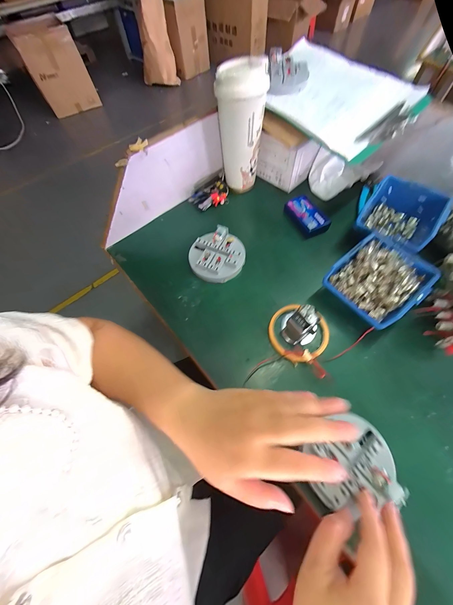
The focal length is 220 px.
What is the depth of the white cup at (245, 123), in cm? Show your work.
Edges: (241, 56), (241, 193)
Physical size ≈ 26.0 cm
Apparent size = 193 - 56 = 137 px
Depth = focal length * physical size / apparent size = 220 * 26.0 / 137 = 41.8 cm
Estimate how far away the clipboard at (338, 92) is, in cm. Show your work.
Edges: (286, 53), (425, 107)
Physical size ≈ 27.4 cm
Apparent size = sqrt((425 - 286)^2 + (107 - 53)^2) = 149 px
Depth = focal length * physical size / apparent size = 220 * 27.4 / 149 = 40.5 cm
